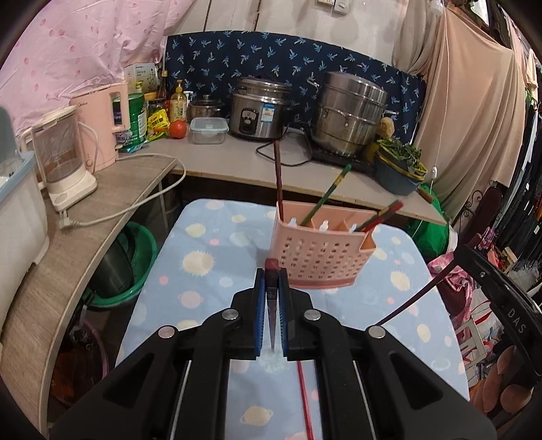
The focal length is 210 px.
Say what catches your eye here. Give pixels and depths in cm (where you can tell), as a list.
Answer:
- pink kettle (102, 129)
- dark red chopstick (272, 322)
- green basin (136, 264): 59.6 cm
- pink perforated utensil holder (322, 261): 33.3 cm

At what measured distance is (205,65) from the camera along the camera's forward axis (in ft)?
2.73

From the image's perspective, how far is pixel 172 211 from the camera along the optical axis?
773 mm

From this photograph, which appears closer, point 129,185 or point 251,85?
point 129,185

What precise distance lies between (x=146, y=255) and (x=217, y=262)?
0.38m

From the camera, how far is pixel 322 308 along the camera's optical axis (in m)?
0.34

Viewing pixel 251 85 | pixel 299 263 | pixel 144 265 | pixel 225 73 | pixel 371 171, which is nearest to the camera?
pixel 299 263

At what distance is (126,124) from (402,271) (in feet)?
2.83

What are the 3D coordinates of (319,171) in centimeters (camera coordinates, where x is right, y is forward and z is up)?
(17.0, 71.8, 17.2)

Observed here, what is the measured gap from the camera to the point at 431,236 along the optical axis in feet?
2.63

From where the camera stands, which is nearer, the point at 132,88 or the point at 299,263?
the point at 299,263

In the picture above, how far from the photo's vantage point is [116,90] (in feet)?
1.21

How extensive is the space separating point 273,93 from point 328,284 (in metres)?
0.71

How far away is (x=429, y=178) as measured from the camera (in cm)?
102.1

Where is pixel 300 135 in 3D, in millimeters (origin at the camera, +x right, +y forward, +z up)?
(153, 1045, 452)

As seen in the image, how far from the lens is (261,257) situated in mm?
422

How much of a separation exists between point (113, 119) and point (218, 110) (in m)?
0.55

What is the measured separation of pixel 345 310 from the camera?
34.6 cm
